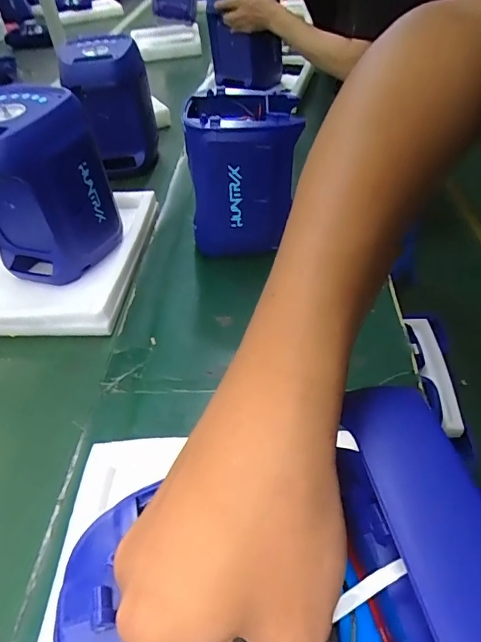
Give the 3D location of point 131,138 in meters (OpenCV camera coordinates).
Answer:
(-0.240, -0.402, 1.005)

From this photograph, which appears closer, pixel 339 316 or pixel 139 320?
pixel 339 316

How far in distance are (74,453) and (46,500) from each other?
5.8 centimetres

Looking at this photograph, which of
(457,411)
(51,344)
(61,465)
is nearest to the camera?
(61,465)

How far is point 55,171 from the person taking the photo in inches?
24.99

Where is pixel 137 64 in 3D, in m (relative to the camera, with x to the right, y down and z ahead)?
(-0.217, -0.541, 0.961)

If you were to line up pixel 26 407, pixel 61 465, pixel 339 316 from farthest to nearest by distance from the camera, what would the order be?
pixel 26 407, pixel 61 465, pixel 339 316

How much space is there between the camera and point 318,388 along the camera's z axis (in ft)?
0.53

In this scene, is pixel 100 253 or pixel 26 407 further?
pixel 100 253

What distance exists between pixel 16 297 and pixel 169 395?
0.38m

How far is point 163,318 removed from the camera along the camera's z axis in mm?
680

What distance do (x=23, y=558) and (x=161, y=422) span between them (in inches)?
7.84

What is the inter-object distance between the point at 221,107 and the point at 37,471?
610 millimetres

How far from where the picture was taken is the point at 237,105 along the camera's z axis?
0.74m

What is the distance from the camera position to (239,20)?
1313 millimetres

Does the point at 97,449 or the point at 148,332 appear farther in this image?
the point at 148,332

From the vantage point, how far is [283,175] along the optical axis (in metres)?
0.68

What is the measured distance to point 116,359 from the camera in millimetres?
625

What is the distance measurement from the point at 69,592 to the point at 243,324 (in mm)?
468

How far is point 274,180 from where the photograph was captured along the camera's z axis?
0.68 meters

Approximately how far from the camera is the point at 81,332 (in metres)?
0.66

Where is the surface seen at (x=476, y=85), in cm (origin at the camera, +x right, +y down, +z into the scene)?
(15.5, -15.4, 29.7)

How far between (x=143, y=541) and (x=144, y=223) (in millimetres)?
771
